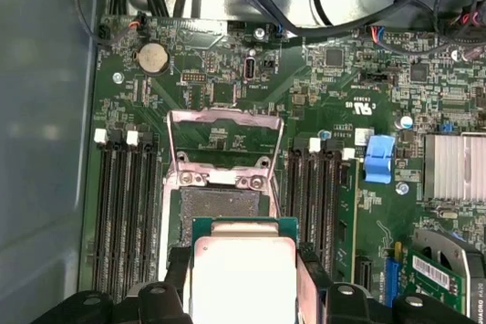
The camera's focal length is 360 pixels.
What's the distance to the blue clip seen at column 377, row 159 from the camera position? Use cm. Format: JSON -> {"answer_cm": 23.7}
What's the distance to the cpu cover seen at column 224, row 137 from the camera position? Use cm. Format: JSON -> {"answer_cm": 24.3}
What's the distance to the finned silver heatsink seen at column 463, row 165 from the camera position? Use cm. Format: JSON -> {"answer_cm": 23.3}
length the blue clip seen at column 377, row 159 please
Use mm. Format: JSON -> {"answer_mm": 31}
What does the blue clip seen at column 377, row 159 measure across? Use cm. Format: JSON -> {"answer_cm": 1.8}
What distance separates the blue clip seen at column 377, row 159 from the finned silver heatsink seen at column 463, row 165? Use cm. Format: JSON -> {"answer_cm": 5.5}
